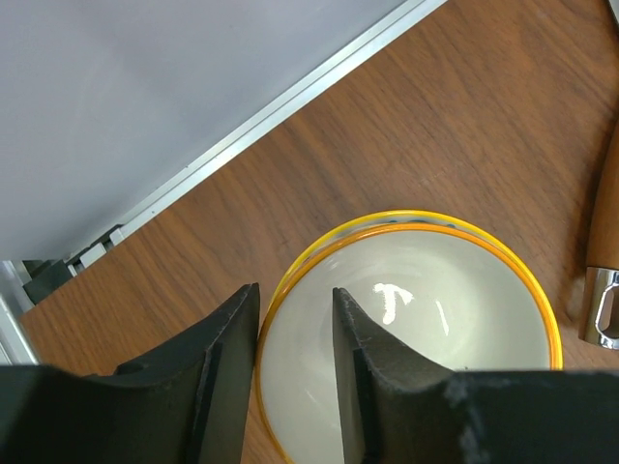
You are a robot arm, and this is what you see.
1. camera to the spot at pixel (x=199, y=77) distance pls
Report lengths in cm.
Approximately 20.3 centimetres.
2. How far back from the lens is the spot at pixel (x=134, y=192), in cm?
The camera is 26.7 centimetres from the spot at pixel (x=134, y=192).
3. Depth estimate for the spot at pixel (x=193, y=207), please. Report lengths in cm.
I'd say 23.2 centimetres.
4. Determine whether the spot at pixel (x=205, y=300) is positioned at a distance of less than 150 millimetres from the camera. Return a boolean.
False
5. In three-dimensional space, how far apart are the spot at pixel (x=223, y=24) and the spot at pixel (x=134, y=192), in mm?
Approximately 141 millimetres.
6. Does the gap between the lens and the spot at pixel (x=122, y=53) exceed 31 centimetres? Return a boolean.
False
